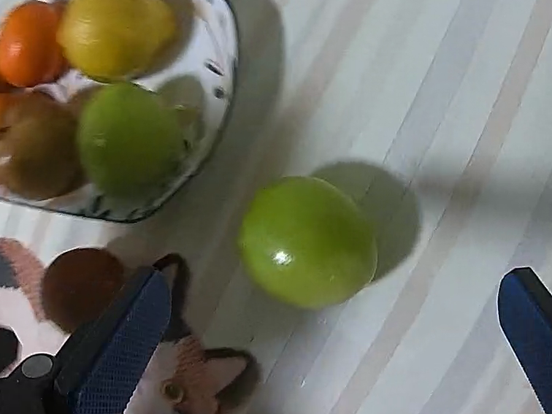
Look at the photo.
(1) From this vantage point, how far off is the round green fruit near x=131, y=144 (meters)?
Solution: roughly 0.208 m
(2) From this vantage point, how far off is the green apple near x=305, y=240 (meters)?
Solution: roughly 0.176 m
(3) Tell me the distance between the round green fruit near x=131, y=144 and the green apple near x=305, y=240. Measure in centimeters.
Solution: roughly 10.1 cm
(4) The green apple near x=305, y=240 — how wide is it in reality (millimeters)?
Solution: roughly 54 mm
